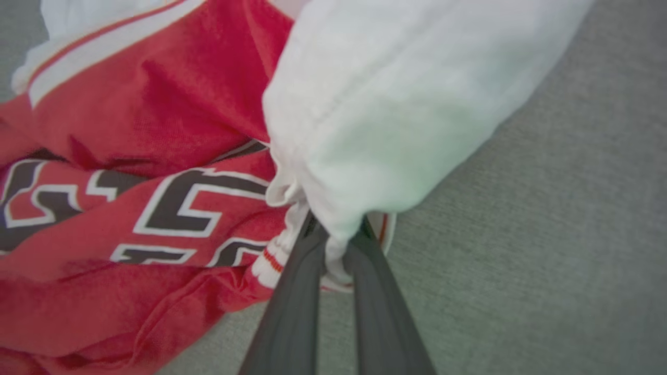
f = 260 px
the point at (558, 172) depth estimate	104 millimeters
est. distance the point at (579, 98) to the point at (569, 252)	67 millimeters
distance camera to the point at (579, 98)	106 millimeters
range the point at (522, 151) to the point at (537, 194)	19 millimeters
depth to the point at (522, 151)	106 millimeters
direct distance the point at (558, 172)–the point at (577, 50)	58 millimeters
